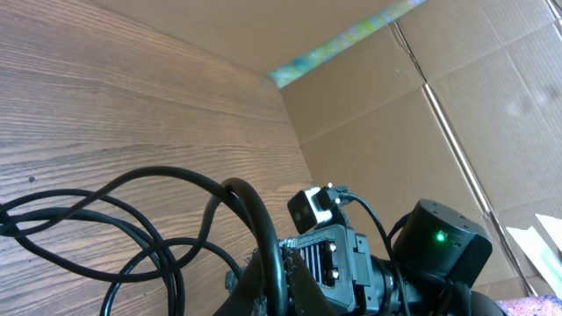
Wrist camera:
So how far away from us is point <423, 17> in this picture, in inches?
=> 31.2 in or so.
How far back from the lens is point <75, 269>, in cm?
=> Depth: 30.5 cm.
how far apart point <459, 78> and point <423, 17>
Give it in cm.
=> It comes to 20.2 cm.
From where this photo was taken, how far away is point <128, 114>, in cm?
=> The depth is 44.7 cm.
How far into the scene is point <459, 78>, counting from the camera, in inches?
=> It's about 29.8 in away.
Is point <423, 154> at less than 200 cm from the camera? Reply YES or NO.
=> YES.
